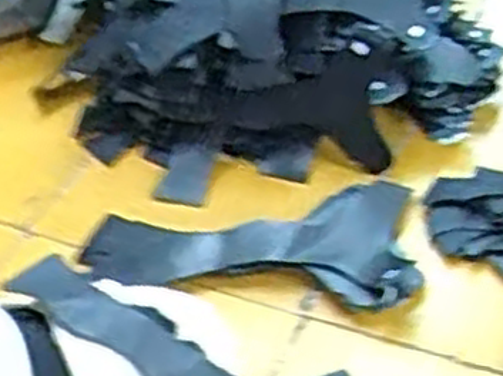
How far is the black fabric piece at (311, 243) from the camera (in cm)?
60.3
